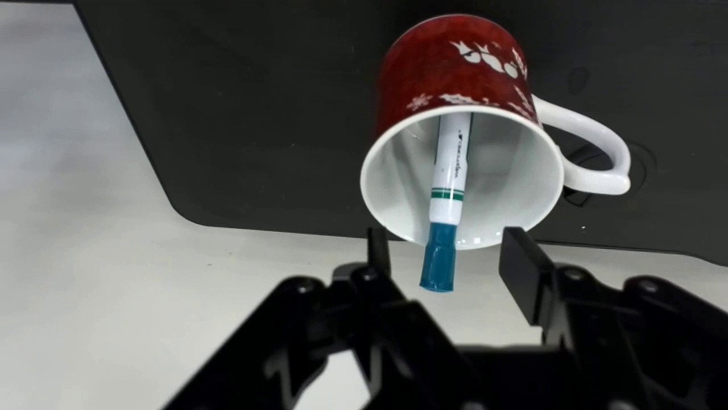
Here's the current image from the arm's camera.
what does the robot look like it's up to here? It seems to be handling a marker that's sitting in a mug, either picking it up or having just put it in.
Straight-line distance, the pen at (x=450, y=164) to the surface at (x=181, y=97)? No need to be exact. 0.19 meters
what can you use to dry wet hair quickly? a hair dryer
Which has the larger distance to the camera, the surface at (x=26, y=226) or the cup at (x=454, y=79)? The surface at (x=26, y=226)
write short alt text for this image A gripper's open black fingers near a red and white mug on its side with a capped marker inside.
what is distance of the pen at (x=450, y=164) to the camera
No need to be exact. 0.21 meters
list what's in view A red mug with a white inside and handle, a white marker with a teal cap, a dark flat surface, a pale surface and black gripper fingers.
